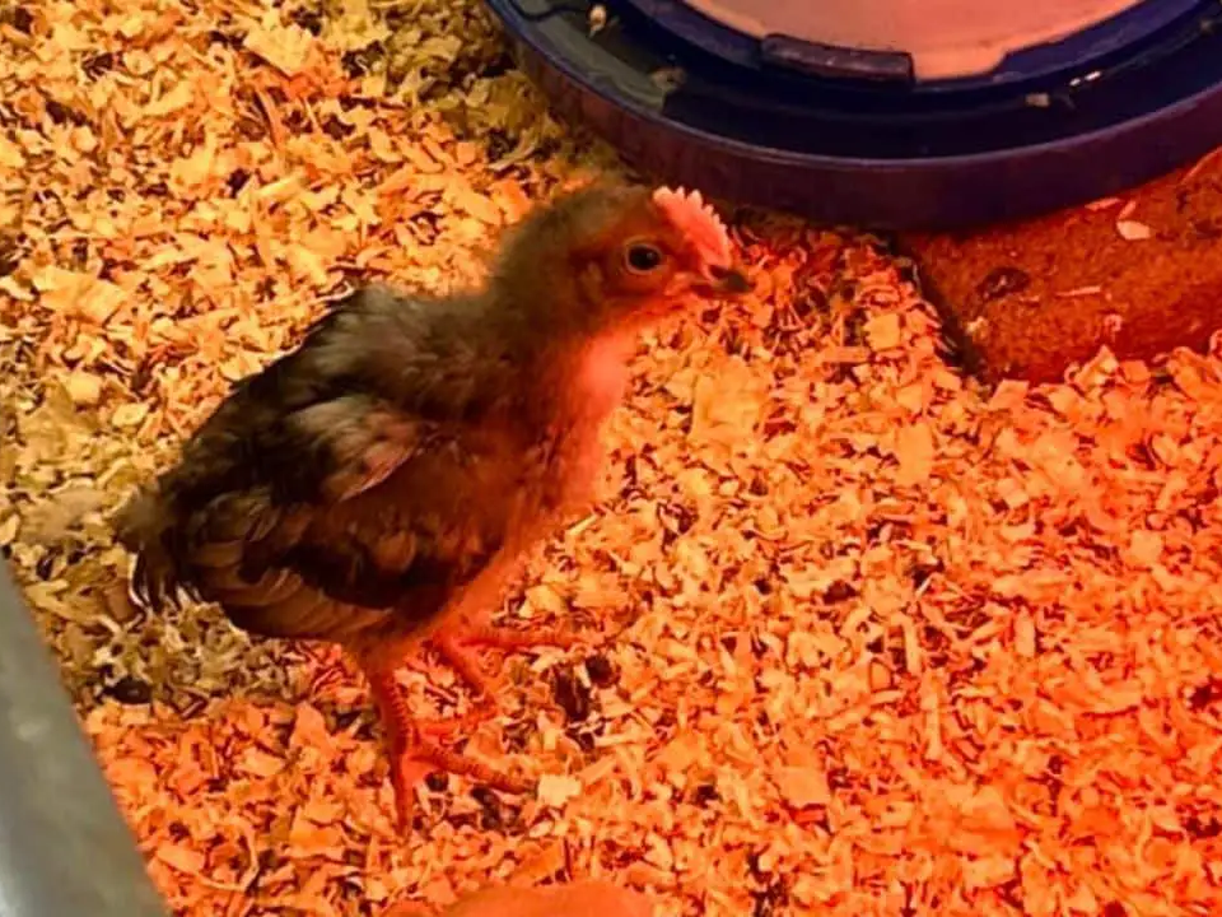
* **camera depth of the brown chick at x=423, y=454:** 21.9 in.
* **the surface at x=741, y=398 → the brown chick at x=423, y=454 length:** 5.3 in.
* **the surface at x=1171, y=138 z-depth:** 26.4 in.
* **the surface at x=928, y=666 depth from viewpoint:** 25.3 in.
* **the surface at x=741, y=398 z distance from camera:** 26.5 in.
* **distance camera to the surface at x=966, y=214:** 27.0 in.
